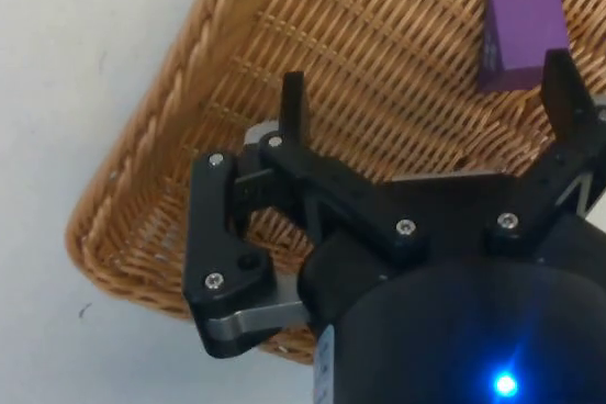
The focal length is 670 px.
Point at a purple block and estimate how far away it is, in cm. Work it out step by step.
Pixel: (525, 22)
Edges: (485, 31), (567, 31)
Apparent size = 567 − 485 = 82 px
Physical size ≈ 3.4 cm
Distance = focal length × physical size / apparent size = 670 × 3.4 / 82 = 27.8 cm
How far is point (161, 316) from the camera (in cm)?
42.6
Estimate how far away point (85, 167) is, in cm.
36.2
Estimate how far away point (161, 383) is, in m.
0.461
